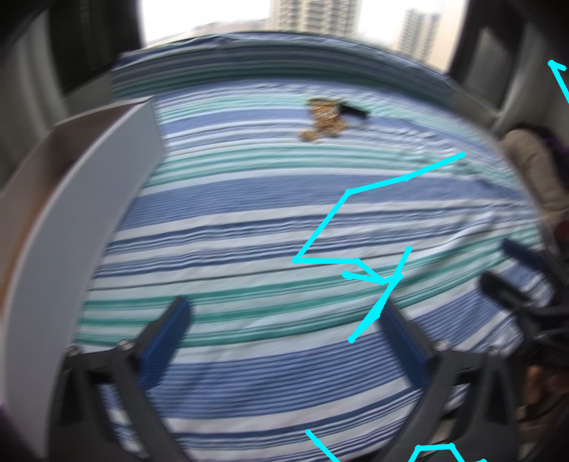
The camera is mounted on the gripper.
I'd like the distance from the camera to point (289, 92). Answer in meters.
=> ~0.434 m
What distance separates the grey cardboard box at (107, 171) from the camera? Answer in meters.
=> ~0.178 m
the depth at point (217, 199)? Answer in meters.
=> ~0.246 m
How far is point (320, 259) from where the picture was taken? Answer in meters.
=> ~0.213 m
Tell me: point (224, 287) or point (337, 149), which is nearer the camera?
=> point (224, 287)
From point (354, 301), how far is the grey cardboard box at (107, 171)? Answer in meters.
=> ~0.293 m
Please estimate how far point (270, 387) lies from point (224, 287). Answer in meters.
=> ~0.099 m
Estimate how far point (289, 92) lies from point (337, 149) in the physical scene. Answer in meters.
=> ~0.240 m
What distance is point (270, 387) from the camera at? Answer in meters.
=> ~0.146 m
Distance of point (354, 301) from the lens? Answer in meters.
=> ~0.190 m
